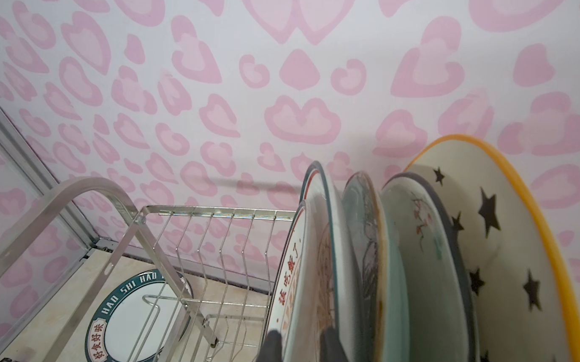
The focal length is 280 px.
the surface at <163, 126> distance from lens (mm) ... 453
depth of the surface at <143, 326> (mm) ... 568
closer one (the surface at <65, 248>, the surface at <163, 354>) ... surface at <163, 354>
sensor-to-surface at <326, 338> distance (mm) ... 85
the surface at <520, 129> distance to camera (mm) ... 287
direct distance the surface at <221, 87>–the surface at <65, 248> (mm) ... 655
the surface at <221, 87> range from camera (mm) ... 378
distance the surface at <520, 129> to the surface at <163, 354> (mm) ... 635
